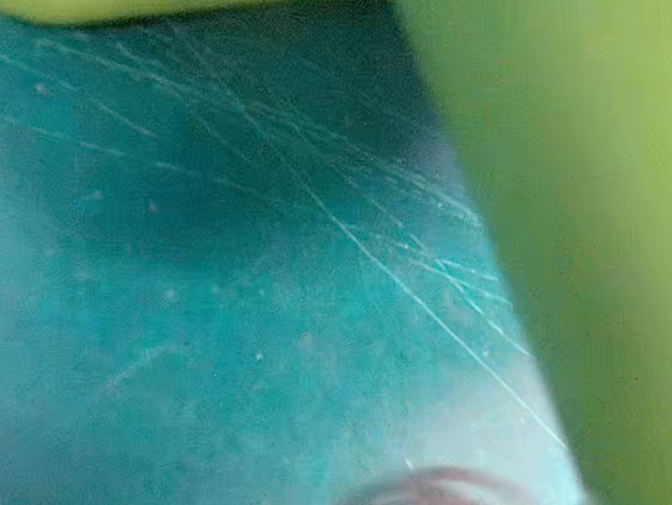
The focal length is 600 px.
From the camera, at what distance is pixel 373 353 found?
0.12m

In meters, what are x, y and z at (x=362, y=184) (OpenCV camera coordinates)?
(0.006, -0.012, 0.139)

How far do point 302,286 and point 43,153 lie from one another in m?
0.05

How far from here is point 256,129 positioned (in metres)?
0.13

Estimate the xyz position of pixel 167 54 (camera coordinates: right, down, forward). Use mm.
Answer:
(-33, -34, 129)

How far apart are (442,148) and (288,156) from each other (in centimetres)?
4.3

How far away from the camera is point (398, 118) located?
0.497ft

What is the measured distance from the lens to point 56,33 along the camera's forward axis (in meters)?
0.12

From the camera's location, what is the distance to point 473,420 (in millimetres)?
129

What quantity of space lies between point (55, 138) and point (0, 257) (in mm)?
23

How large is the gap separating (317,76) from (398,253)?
0.04 meters

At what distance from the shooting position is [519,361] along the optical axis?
14.2 cm

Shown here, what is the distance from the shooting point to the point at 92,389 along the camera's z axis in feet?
0.32

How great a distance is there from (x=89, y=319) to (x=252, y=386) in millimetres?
30

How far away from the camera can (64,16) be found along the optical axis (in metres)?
0.10

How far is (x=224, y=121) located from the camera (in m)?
0.13

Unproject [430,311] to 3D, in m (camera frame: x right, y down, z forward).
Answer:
(0.022, 0.014, 0.135)
